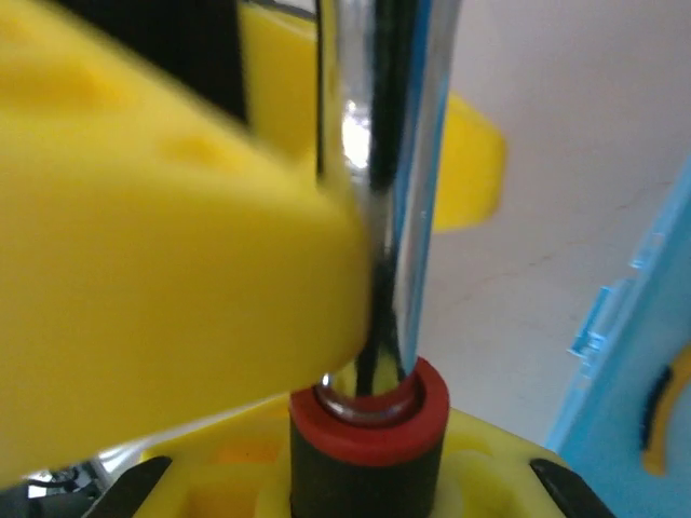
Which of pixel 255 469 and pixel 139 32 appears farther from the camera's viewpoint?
pixel 139 32

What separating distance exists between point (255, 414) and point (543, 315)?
26.4cm

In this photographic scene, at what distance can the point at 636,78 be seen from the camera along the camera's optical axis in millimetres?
307

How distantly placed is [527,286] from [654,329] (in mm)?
79

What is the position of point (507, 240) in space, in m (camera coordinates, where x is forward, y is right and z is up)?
(0.321, 0.125, 0.014)

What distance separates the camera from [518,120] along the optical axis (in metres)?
0.347

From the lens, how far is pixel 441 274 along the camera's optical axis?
0.342 metres

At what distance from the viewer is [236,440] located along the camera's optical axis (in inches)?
2.81

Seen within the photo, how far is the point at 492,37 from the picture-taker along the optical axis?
38.6cm

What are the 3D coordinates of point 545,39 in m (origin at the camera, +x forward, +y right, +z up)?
(0.357, 0.172, 0.187)

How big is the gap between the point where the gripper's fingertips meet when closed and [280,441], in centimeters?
2.5

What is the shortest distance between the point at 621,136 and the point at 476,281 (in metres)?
0.144

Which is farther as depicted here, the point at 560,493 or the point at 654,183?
the point at 654,183

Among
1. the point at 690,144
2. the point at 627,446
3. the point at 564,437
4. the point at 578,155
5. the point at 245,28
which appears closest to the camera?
the point at 245,28

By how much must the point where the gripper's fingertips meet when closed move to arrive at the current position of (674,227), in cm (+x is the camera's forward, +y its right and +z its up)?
(11.4, 16.2, 4.9)

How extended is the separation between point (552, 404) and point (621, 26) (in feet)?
0.952

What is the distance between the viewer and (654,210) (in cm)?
27.5

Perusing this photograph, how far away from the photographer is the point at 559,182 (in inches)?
12.35

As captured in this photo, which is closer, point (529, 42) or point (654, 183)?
point (654, 183)

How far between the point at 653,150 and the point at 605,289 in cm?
10.5

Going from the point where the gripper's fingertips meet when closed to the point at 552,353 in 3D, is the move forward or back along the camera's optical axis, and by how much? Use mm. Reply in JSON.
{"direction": "forward", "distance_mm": 188}

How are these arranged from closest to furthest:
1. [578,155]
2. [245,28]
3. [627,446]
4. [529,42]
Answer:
1. [245,28]
2. [627,446]
3. [578,155]
4. [529,42]

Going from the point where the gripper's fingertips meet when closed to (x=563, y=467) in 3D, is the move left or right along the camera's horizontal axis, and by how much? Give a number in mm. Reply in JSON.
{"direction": "right", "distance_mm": 30}

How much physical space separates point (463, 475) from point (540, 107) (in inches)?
13.69

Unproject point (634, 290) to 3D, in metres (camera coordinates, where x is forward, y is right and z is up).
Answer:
(0.206, 0.143, -0.016)

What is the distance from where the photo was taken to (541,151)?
328 millimetres

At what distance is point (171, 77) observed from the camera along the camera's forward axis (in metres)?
0.098
